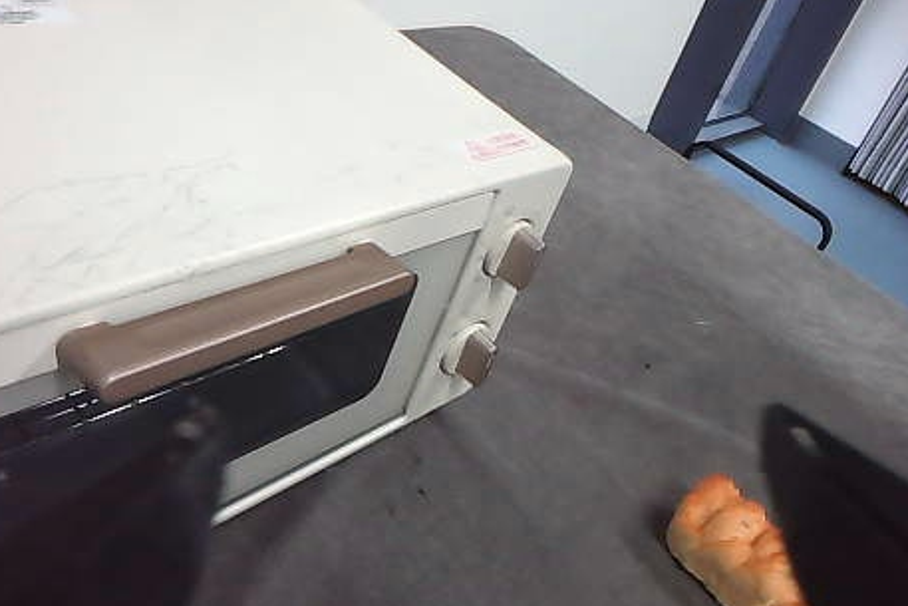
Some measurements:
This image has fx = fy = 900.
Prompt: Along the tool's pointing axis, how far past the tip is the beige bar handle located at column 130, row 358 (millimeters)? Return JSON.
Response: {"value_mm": 146}

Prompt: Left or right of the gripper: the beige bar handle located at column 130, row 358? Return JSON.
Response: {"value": "left"}

